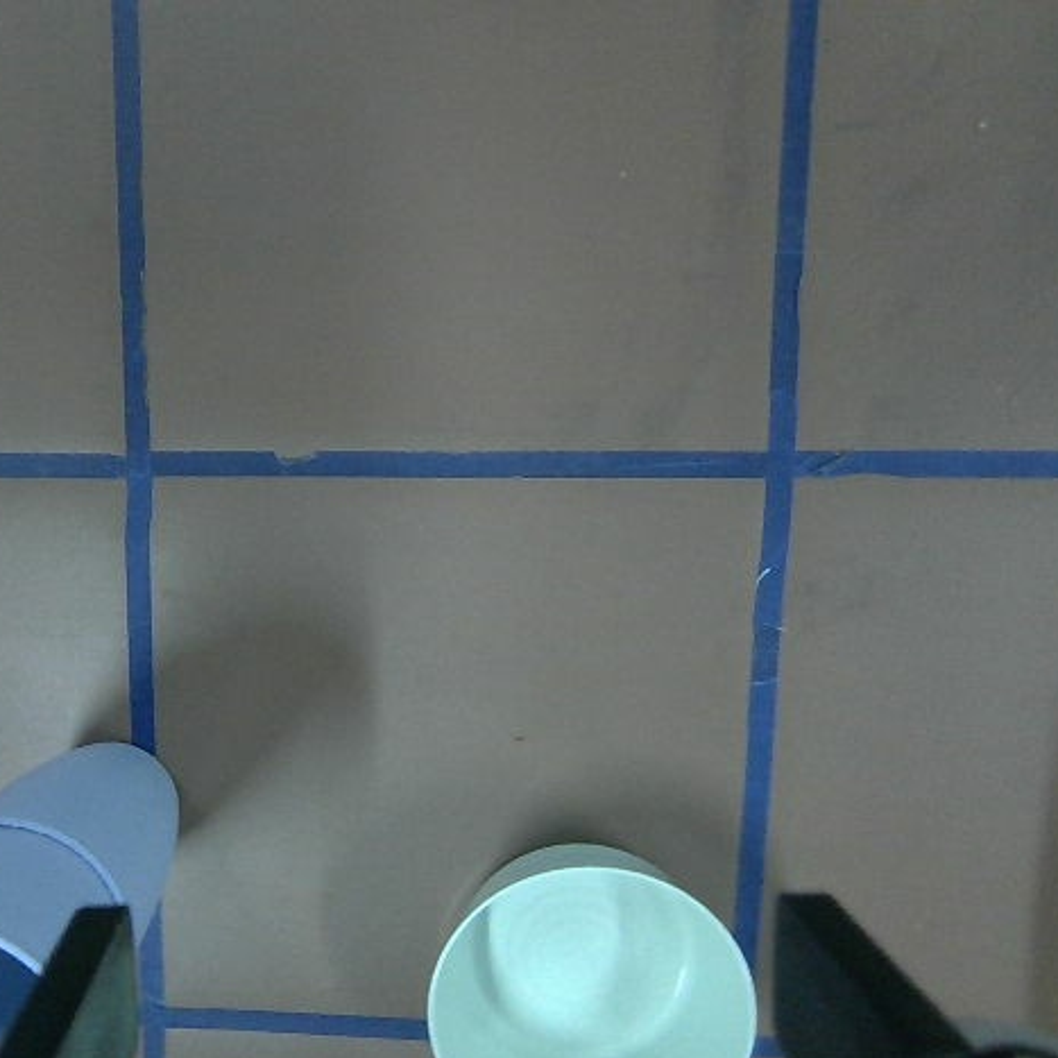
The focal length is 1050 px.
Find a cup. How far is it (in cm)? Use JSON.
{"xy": [583, 973], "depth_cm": 42.8}
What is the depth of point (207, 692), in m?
0.425
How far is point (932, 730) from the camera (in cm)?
40.1
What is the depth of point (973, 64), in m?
0.363
